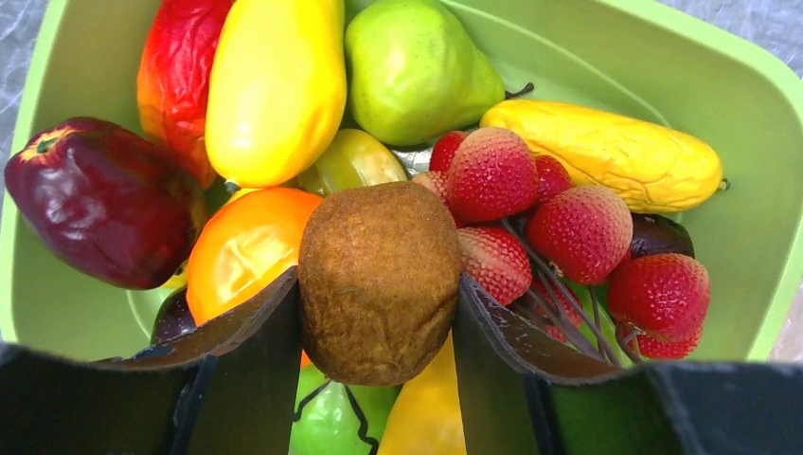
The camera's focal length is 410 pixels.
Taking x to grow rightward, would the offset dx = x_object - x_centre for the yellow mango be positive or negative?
Negative.
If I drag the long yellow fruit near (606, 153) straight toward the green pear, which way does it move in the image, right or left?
Left.
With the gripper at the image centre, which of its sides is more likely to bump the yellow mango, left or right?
Left.
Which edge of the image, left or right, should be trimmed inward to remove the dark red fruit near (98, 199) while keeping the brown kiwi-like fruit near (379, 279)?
Left.
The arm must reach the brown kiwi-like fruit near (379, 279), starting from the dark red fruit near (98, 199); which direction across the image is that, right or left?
Right.
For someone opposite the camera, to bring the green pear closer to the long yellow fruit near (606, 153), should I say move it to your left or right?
Left.
